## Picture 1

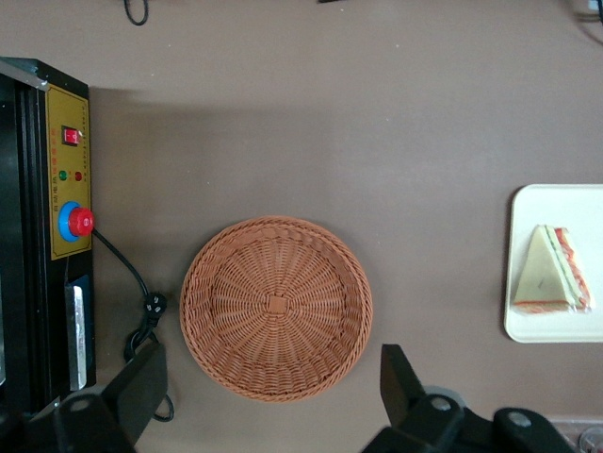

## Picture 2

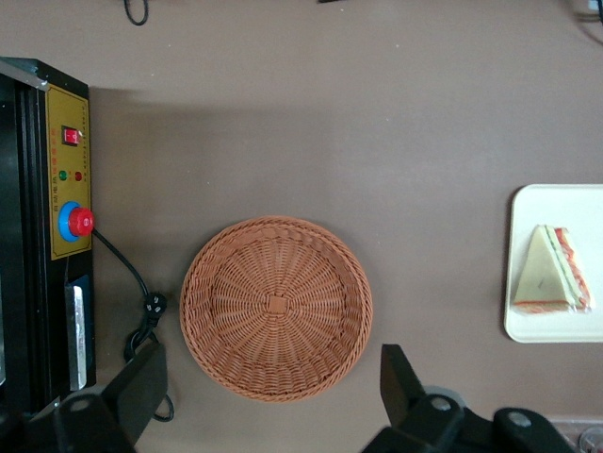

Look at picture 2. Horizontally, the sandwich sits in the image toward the right.
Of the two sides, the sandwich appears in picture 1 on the right.
